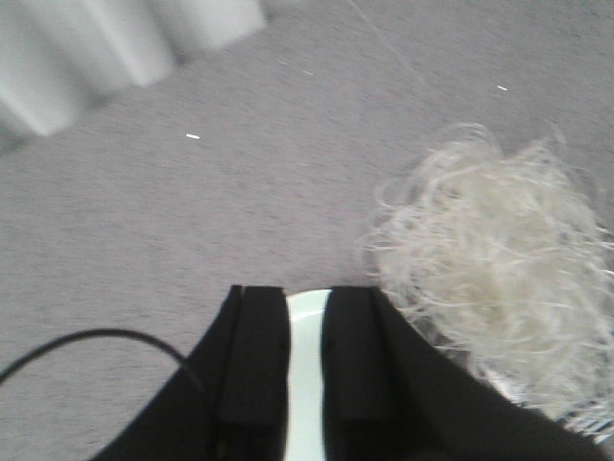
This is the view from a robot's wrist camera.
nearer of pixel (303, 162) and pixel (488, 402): pixel (488, 402)
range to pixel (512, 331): 339 mm
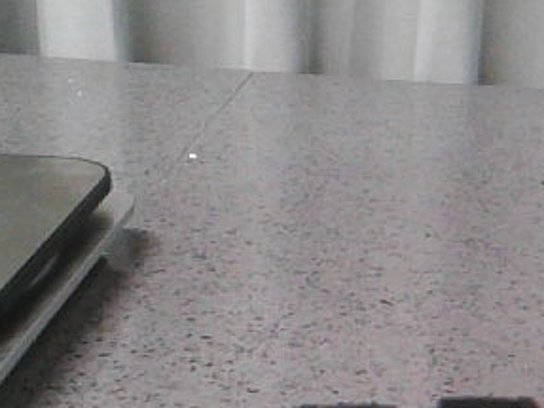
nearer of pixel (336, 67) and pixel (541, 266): pixel (541, 266)
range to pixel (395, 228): 440 mm
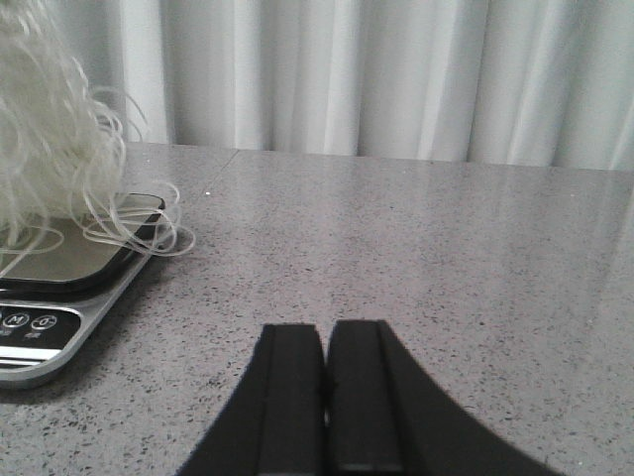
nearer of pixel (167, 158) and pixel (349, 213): pixel (349, 213)
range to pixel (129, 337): 282 mm
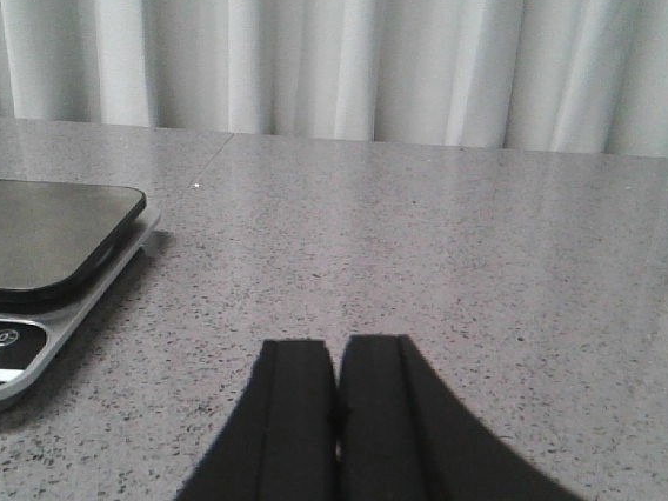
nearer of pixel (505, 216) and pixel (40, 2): pixel (505, 216)
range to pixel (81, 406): 252 mm
